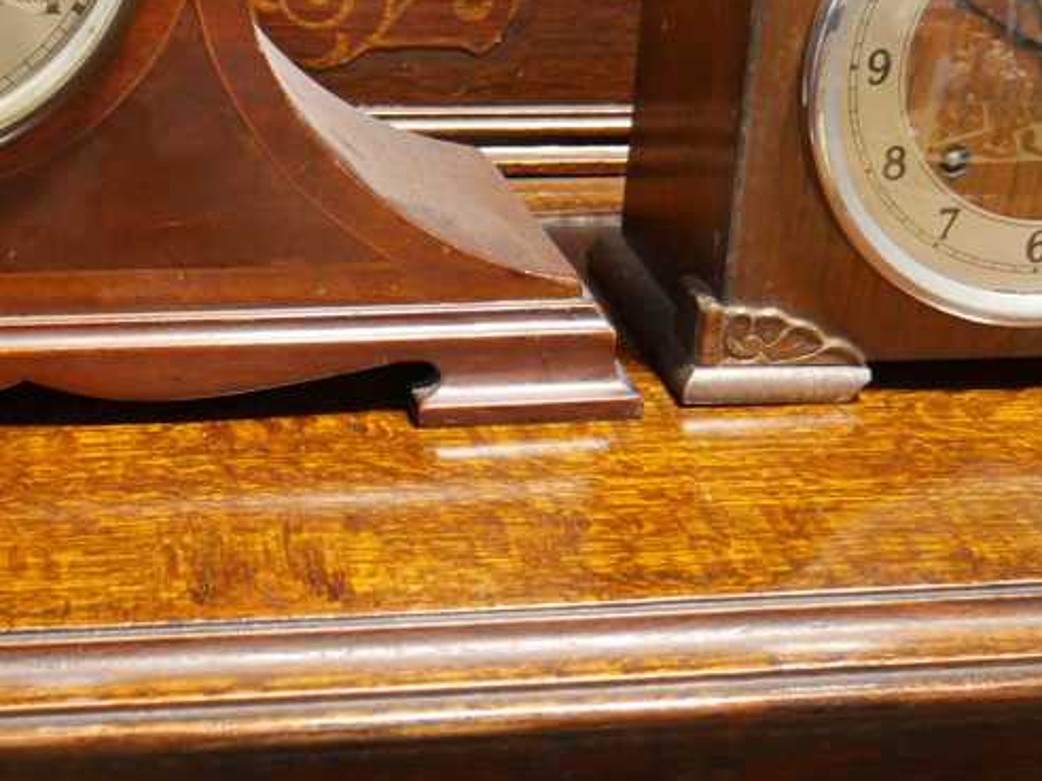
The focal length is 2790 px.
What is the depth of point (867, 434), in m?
0.785
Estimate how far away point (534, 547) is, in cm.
72.0
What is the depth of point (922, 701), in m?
0.677
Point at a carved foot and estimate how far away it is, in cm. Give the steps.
Location: (723, 339)
Edge pixels: (589, 278), (854, 394)
Apparent size = √((854 − 589)² + (394 − 278)²) = 289 px
Physical size ≈ 8.3 cm
Distance = focal length × physical size ÷ apparent size = 2790 × 8.3 ÷ 289 = 80.1 cm
